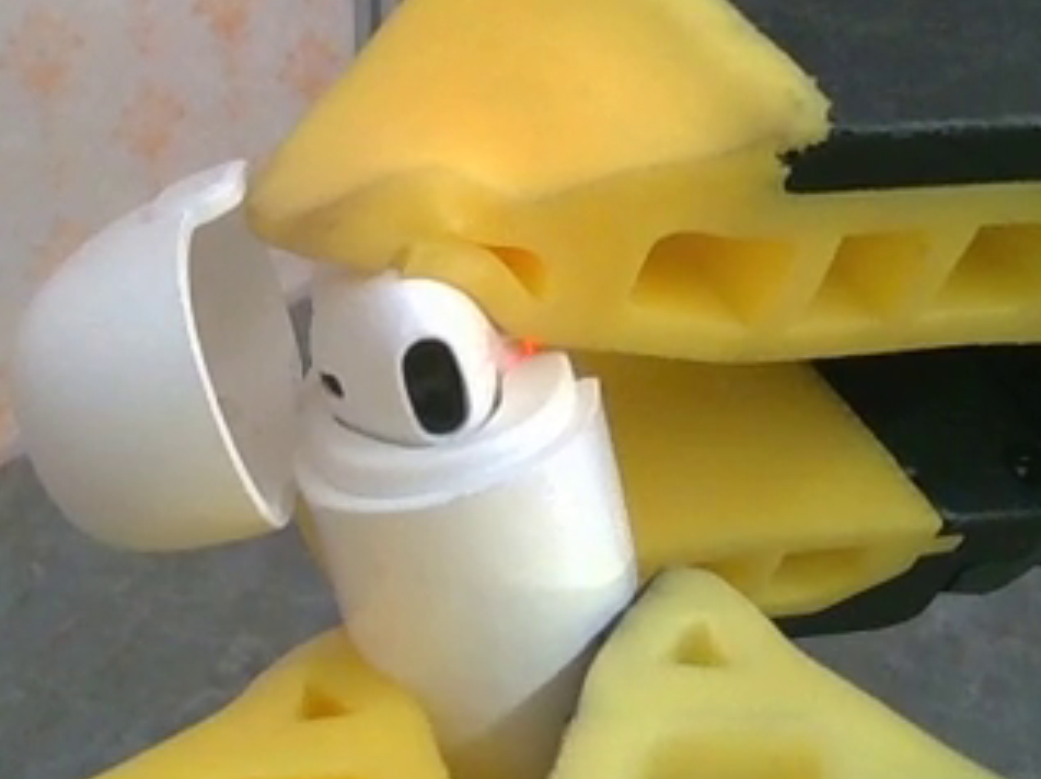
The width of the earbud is 1.2 centimeters.
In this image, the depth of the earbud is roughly 7.8 centimeters.
